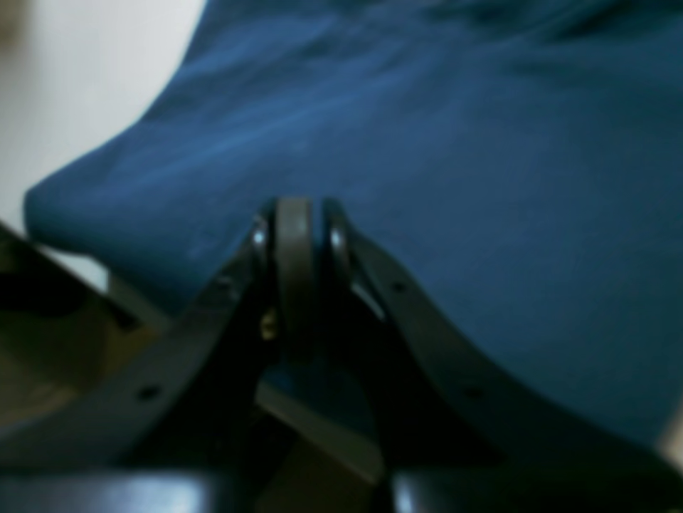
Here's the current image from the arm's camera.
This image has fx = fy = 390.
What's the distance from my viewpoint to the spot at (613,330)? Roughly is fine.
6 inches
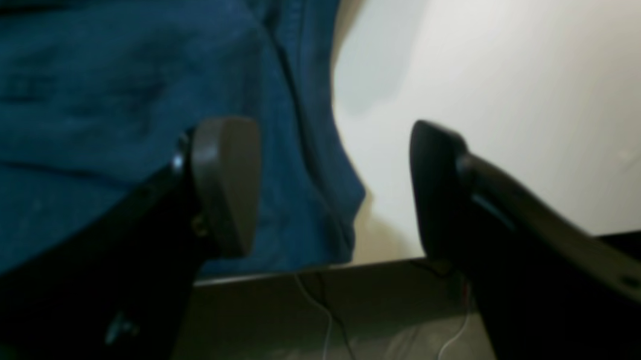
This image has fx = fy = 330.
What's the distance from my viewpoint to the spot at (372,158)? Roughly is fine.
8 inches
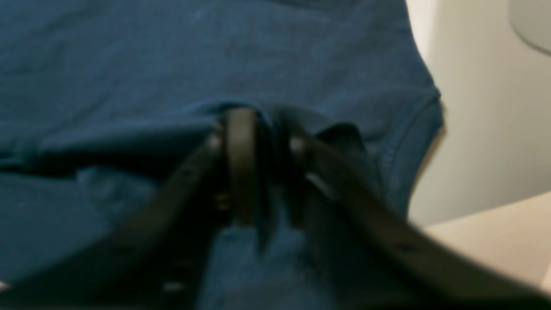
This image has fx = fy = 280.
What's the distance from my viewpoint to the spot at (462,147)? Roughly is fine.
9 inches
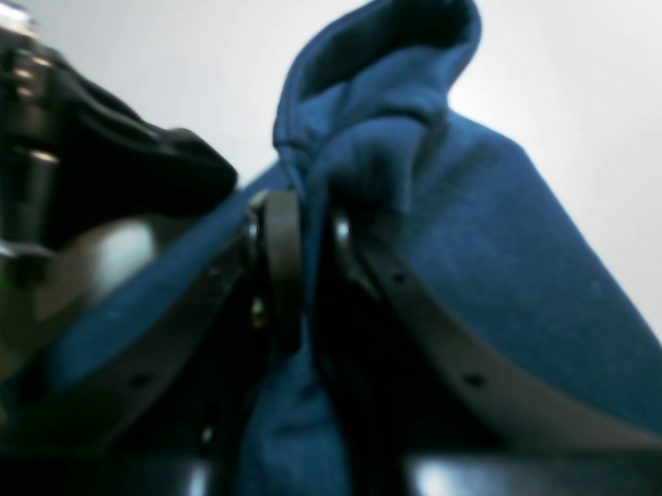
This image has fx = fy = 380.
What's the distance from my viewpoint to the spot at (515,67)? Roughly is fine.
9 inches
